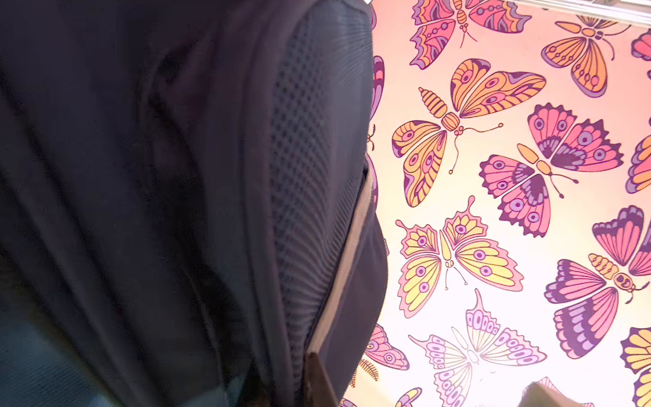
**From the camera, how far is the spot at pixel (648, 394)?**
65.3 centimeters

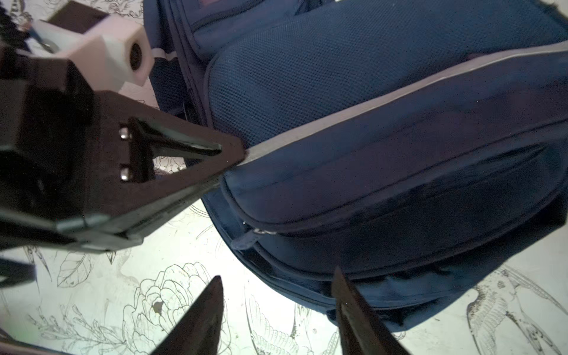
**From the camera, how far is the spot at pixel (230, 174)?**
12.5 centimeters

